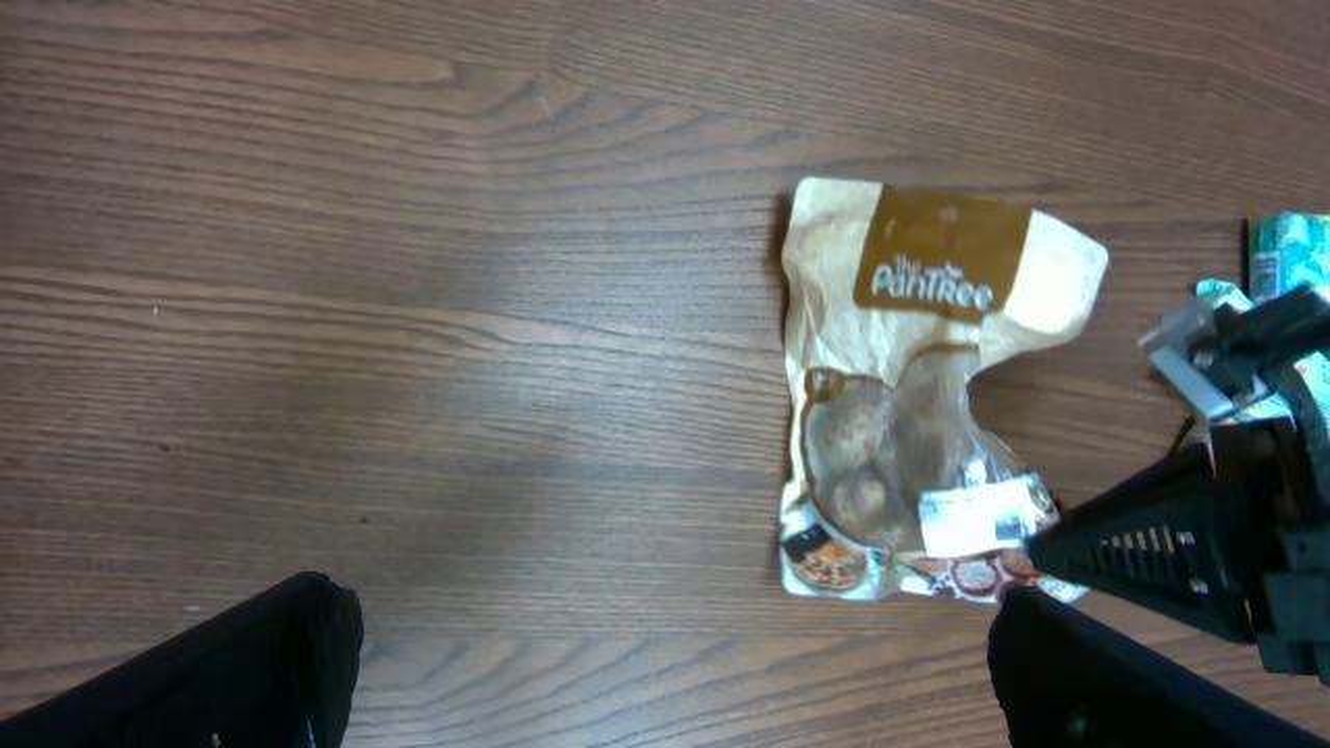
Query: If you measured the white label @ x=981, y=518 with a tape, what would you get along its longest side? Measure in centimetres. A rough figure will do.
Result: Roughly 6cm.
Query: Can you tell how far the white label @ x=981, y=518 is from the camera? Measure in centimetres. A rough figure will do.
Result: Somewhere near 33cm.
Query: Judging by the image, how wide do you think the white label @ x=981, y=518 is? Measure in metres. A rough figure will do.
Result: About 0.03m.
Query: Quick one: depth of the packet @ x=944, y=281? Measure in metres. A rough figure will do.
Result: Depth: 0.33m.
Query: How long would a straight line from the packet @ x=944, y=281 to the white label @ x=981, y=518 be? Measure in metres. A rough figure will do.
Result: It comes to 0.12m.
